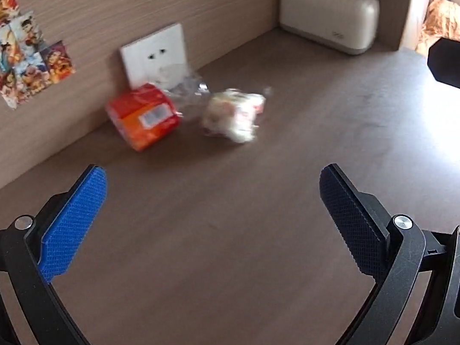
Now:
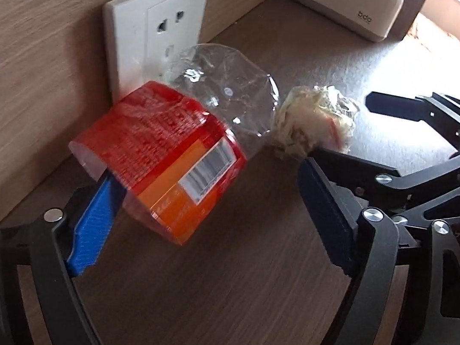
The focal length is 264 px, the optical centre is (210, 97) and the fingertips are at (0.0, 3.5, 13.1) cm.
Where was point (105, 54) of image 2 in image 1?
[125, 70]
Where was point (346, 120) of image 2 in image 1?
[239, 104]
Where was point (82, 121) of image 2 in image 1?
[114, 99]
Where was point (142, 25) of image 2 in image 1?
[138, 57]
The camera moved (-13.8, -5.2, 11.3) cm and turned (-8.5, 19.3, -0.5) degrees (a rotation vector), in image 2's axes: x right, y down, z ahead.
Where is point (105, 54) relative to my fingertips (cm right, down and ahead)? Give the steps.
Same point in image 1: (125, 70)
Lens distortion: small
Corrected for the turn = (125, 70) rotated by (8.5, -19.3, 0.5) degrees = (5, 18)
Shift in x = 5 - 105 = -100 px
Pixels from centre = 5 - 210 = -205 px
Depth = (focal length * move right - pixels from centre * move ahead) / shift = (264 * (-13.8) - (-205) * 11.3) / (-100) = (-3643.2 - (-2316.5)) / (-100) = -1326.7 / (-100) = 13.3 cm
Right of the camera ≈ -5.6 cm
Down from the camera ≈ -2.3 cm
From the fingertips = (right, down, depth) - fingertips = (-5.6, -2.3, 13.3) - (0.0, 3.5, 13.1) = (-5.6, -5.8, 0.2) cm
Between the fingers? no
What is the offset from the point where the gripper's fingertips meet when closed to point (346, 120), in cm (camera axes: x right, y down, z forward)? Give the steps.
Same point in image 1: (239, 104)
Lens distortion: large, but it has little effect on this depth
Corrected for the turn = (239, 104) rotated by (8.5, -19.3, 0.5) degrees = (149, 64)
Shift in x = 149 - 346 = -197 px
Pixels from centre = 149 - 210 = -61 px
Depth = (focal length * move right - pixels from centre * move ahead) / shift = (264 * (-13.8) - (-61) * 11.3) / (-197) = (-3643.2 - (-689.3)) / (-197) = -2953.9 / (-197) = 15.0 cm
Right of the camera ≈ 8.5 cm
Down from the camera ≈ 1.4 cm
From the fingertips = (right, down, depth) - fingertips = (8.5, 1.4, 15.0) - (0.0, 3.5, 13.1) = (8.5, -2.1, 1.9) cm
Between the fingers? no
